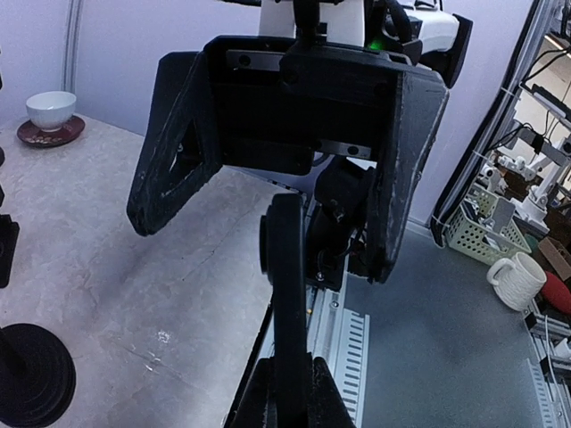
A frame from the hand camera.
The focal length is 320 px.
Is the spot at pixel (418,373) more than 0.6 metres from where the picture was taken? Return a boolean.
False

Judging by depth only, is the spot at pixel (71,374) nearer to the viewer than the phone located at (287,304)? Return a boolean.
False

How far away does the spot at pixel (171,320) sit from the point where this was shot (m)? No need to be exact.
The camera is 0.32 metres from the spot at pixel (171,320).

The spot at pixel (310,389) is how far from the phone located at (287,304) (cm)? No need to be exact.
About 2 centimetres.

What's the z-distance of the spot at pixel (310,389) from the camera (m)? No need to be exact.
0.07 metres, roughly.

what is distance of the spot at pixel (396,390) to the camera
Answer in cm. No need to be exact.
I'd estimate 32 centimetres.

